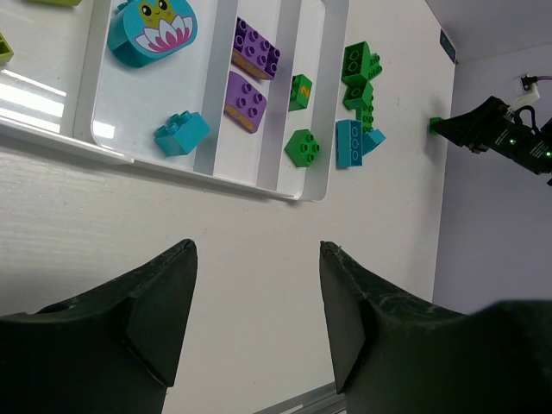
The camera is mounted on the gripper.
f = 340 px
The white tray @ [122, 103] stays put; to reach it, must the green lego @ [302, 148] move farther from the camera or closer to it?

closer

is the purple brick @ [246, 103] on the left of the claw? (yes/no)

yes

Which horizontal direction in the frame should the gripper slide to get away from the white tray @ [122, 103]?

right

To end up at the green lego @ [302, 148], should the white tray @ [122, 103] be nudged left or right?

right

